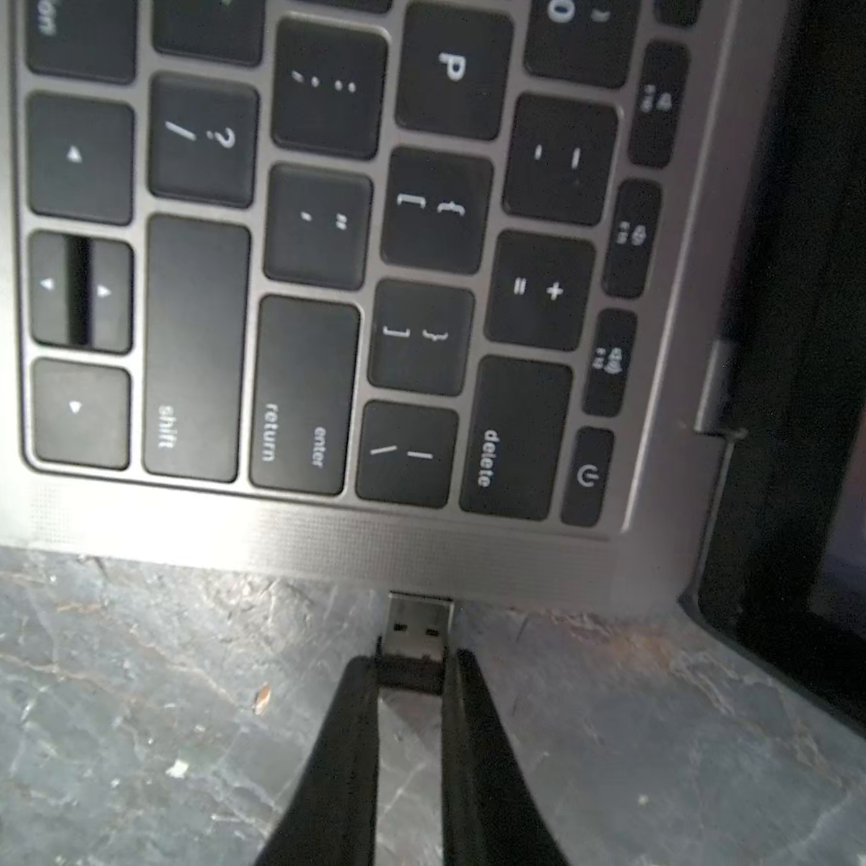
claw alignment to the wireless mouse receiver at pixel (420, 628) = 0.002 m right, 0.010 m up
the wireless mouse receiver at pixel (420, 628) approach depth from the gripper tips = 0.007 m
